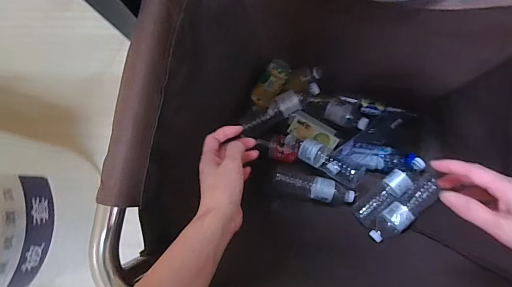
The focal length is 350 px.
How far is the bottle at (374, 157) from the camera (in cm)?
94.1
